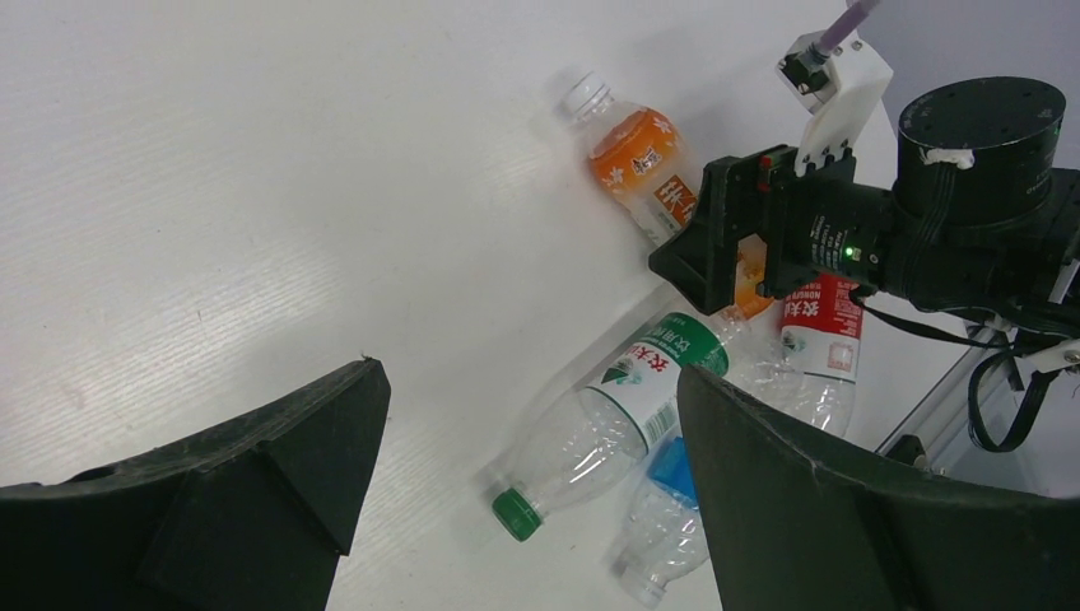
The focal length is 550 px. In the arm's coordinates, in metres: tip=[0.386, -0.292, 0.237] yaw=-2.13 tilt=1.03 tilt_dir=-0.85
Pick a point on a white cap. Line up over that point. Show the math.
White cap: pixel (590, 89)
Spot straight below the gripper: (391, 359)
Offset right in the picture: about 0.141 m
Offset up in the picture: about 0.208 m
Picture right, in the arm's axes = (cos(yaw), sin(yaw)) = (cos(-2.13), sin(-2.13)) = (-0.531, -0.848)
Picture up, in the arm's axes = (-sin(yaw), cos(yaw)) = (0.848, -0.531)
Move = offset right * picture right + offset up * picture up = 0.141 * (-0.531, -0.848) + 0.208 * (0.848, -0.531) = (0.102, -0.230) m
Goal = tip + move = (0.386, -0.292) + (0.102, -0.230) = (0.488, -0.522) m
Length of the move = sqrt(0.102^2 + (-0.230)^2) = 0.252 m
Lined up before moving (within 0.02 m)? 0.252 >= 0.02, so no
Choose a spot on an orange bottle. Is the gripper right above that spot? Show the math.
Orange bottle: pixel (646, 171)
Spot straight below the gripper: (391, 359)
Offset right in the picture: about 0.166 m
Offset up in the picture: about 0.136 m
Picture right, in the arm's axes = (cos(yaw), sin(yaw)) = (cos(-2.13), sin(-2.13)) = (-0.531, -0.848)
Picture up, in the arm's axes = (-sin(yaw), cos(yaw)) = (0.848, -0.531)
Move = offset right * picture right + offset up * picture up = 0.166 * (-0.531, -0.848) + 0.136 * (0.848, -0.531) = (0.027, -0.213) m
Goal = tip + move = (0.386, -0.292) + (0.027, -0.213) = (0.413, -0.505) m
Length of the move = sqrt(0.027^2 + (-0.213)^2) = 0.215 m
Lined up (within 0.02 m)? 0.215 >= 0.02, so no
